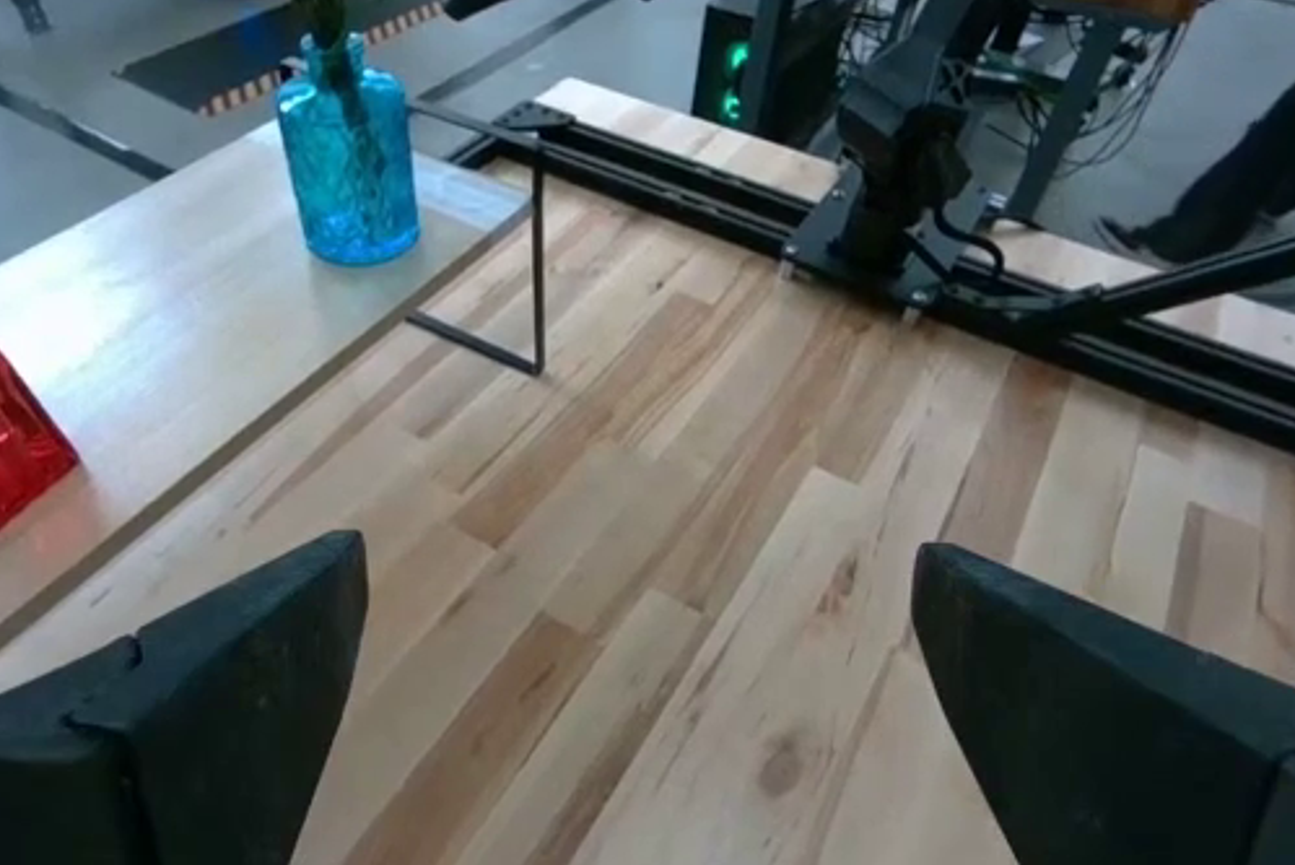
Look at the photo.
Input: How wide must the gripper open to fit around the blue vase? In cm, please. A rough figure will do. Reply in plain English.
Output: A gripper closing on the blue vase needs an opening of about 6 cm.
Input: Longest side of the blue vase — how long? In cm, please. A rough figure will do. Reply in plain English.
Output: Tip to tip, the blue vase measures about 11 cm.
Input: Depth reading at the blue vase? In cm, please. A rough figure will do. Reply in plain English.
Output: The camera sees the blue vase at a depth of 41 cm.
